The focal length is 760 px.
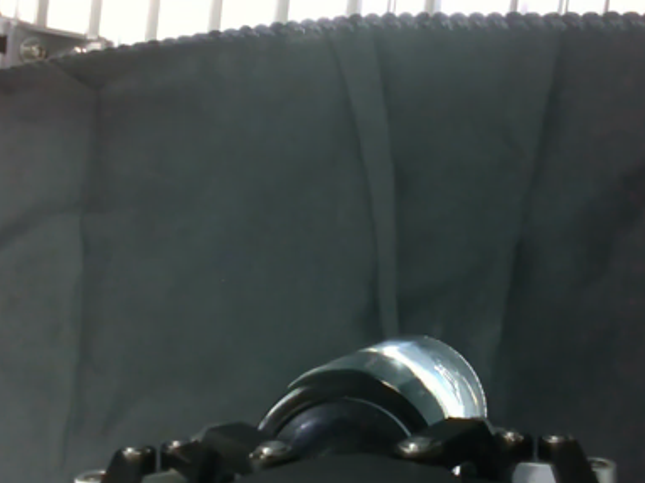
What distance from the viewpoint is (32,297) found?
1.473 ft

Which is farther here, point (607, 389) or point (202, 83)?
point (202, 83)

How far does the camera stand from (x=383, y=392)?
0.774ft

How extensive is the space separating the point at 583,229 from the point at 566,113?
0.05 meters

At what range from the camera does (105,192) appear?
42.5cm

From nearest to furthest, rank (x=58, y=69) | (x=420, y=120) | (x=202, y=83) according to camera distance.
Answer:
(x=420, y=120) < (x=202, y=83) < (x=58, y=69)

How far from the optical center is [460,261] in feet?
1.11

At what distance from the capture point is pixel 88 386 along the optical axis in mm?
433

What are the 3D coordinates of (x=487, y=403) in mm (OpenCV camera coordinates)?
(73, 71, 336)

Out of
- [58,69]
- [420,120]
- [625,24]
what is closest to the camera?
[625,24]

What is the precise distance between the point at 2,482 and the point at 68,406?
0.07 meters

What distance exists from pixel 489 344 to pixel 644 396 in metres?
0.07

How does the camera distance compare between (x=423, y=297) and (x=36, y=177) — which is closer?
(x=423, y=297)

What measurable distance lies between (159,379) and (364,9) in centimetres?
21.9

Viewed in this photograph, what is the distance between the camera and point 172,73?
0.40 meters

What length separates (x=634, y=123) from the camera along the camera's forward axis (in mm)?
307

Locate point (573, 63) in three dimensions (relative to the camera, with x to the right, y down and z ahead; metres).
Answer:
(0.106, -0.076, 0.316)

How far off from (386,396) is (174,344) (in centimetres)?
19.8

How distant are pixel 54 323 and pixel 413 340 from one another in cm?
22.0

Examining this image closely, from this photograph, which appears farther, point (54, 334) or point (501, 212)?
point (54, 334)

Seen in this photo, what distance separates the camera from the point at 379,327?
0.36 m

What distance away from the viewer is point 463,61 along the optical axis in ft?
1.10

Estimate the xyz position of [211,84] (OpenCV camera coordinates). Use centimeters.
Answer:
(-5.7, -8.1, 39.4)
